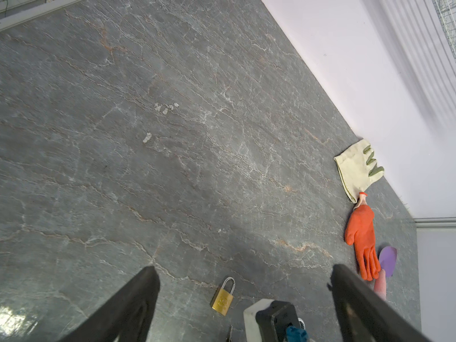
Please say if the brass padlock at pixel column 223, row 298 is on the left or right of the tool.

For the brass padlock at pixel column 223, row 298, it's left.

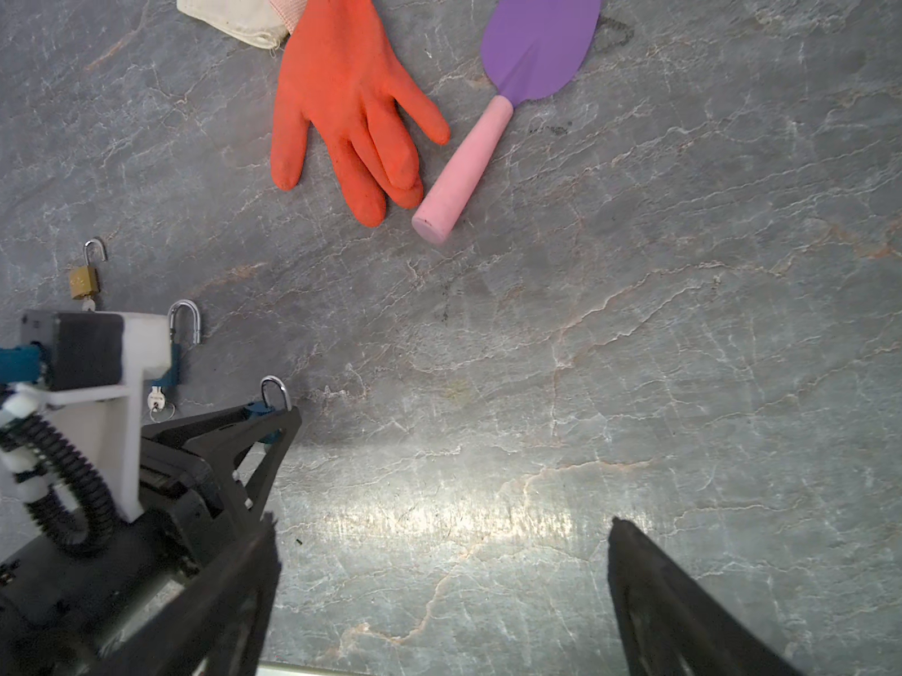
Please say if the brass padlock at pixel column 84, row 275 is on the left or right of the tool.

For the brass padlock at pixel column 84, row 275, it's left.

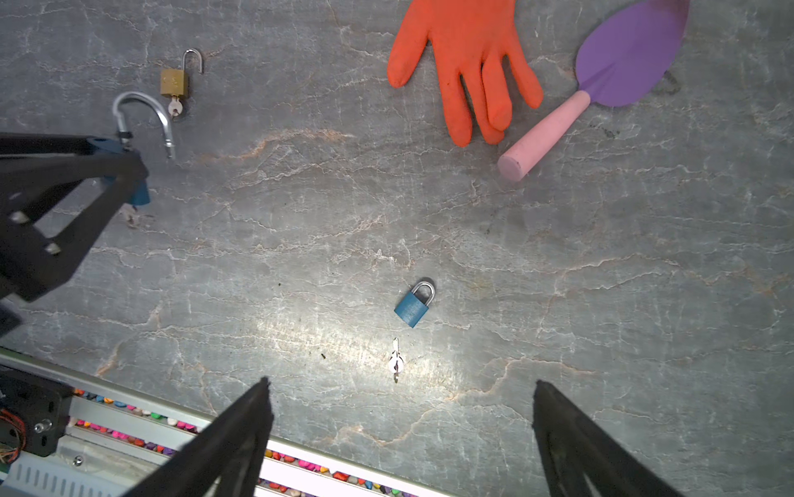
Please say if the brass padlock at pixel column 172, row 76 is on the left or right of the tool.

For the brass padlock at pixel column 172, row 76, it's left.

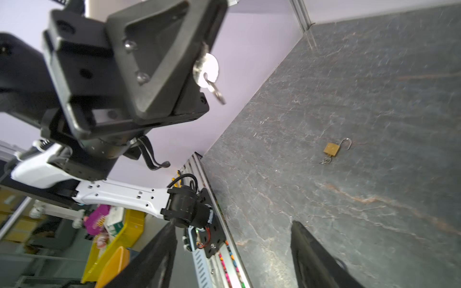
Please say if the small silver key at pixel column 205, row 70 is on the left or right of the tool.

For the small silver key at pixel column 205, row 70, it's left.

